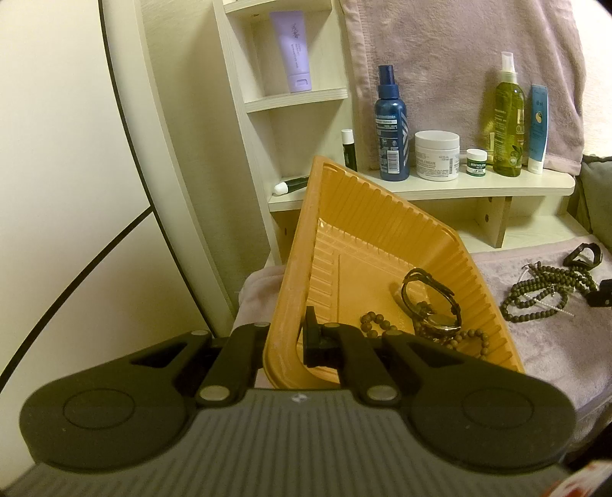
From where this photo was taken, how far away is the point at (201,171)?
44.6 centimeters
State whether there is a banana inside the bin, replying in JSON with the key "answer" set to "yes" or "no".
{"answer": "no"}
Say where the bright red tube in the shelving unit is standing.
The tube is purple, on the upper shelf.
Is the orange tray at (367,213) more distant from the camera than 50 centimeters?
no
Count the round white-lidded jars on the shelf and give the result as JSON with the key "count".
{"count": 2}
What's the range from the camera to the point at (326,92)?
27.9 centimeters
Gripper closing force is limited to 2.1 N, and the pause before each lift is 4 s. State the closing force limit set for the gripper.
The gripper's closing force limit is 2.1 N.
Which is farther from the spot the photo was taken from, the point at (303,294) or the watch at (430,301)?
the watch at (430,301)
